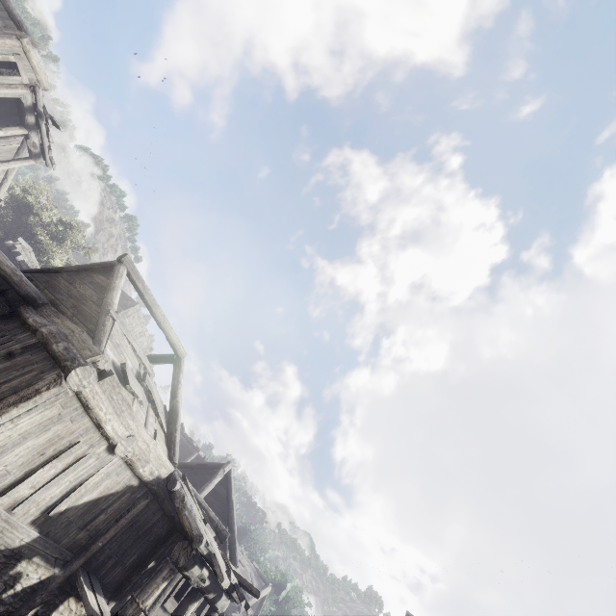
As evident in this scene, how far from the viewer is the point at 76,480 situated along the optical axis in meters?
7.48

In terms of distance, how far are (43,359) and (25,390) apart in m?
1.22

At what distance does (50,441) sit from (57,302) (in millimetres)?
4869

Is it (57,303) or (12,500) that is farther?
(57,303)

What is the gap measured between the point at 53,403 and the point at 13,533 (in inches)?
120

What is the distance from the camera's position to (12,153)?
18.9m

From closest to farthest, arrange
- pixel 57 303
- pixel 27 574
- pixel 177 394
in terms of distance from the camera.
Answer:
pixel 27 574 < pixel 57 303 < pixel 177 394

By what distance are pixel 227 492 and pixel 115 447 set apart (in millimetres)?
12172

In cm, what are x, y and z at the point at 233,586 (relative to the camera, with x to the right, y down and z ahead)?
(-250, 934, 1033)

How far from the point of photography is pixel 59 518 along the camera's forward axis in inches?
292

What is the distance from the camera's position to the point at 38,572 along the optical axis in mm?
7371

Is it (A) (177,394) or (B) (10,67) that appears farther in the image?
(B) (10,67)

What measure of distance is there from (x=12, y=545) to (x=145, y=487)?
2.99 m

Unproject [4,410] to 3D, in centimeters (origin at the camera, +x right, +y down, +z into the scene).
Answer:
(-574, 194, 582)

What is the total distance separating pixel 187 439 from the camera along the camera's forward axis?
34.1 meters

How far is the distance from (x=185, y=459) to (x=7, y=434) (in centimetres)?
3297

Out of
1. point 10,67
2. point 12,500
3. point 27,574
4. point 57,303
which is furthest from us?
point 10,67

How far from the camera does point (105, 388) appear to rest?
7.42 meters

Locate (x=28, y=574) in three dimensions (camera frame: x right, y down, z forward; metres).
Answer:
(-6.53, 6.21, 7.19)

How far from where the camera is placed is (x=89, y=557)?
8.23 metres

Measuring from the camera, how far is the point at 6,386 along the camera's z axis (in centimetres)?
638

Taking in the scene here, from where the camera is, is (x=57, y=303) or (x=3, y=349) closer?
(x=3, y=349)

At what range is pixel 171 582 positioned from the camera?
1130cm
